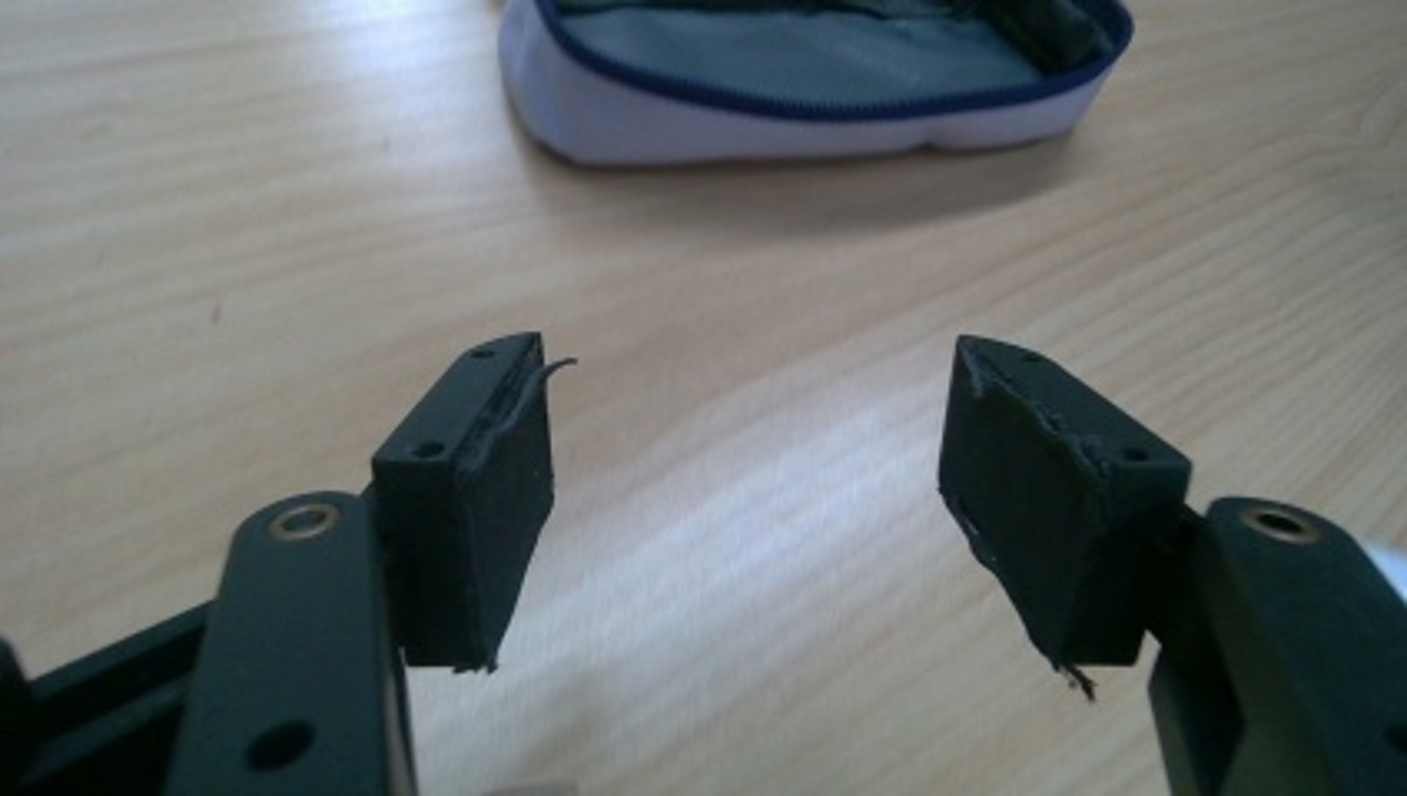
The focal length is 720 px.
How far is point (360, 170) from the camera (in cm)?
22.1
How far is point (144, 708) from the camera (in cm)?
6.3
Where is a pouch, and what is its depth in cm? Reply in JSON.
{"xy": [652, 81], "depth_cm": 19.6}
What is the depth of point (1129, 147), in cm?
28.4
